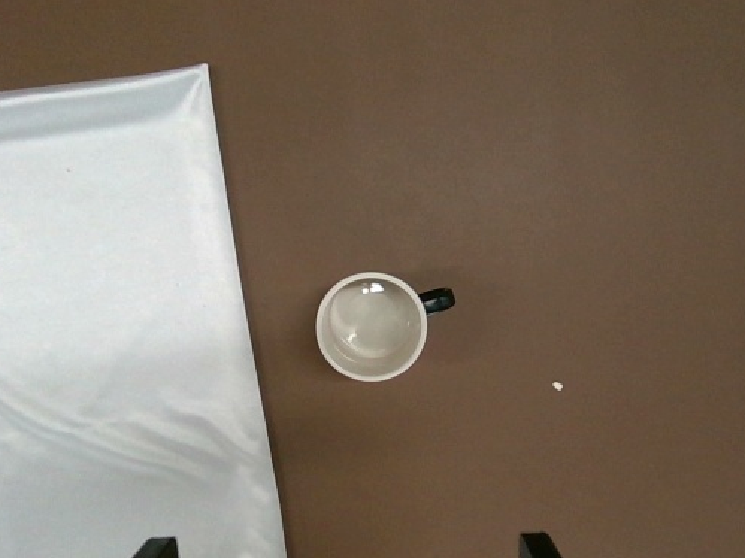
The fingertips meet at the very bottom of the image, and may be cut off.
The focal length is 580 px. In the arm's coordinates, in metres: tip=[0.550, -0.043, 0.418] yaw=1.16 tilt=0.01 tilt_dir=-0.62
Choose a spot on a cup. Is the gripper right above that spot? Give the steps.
Cup: at (371, 320)
Spot straight below the gripper: (374, 342)
Error right in the picture ≈ -0.003 m
Error up in the picture ≈ 0.023 m
Picture right, in the arm's axes = (cos(yaw), sin(yaw)) = (cos(1.16), sin(1.16)) = (0.399, 0.917)
Picture up, in the arm's axes = (-sin(yaw), cos(yaw)) = (-0.917, 0.399)
Move = error right * picture right + error up * picture up = -0.003 * (0.399, 0.917) + 0.023 * (-0.917, 0.399) = (-0.022, 0.006) m
Goal = tip + move = (0.550, -0.043) + (-0.022, 0.006) = (0.528, -0.037) m
Distance to move = sqrt((-0.022)^2 + 0.006^2) = 0.023 m
Lined up (within 0.02 m)? 0.023 >= 0.02, so no
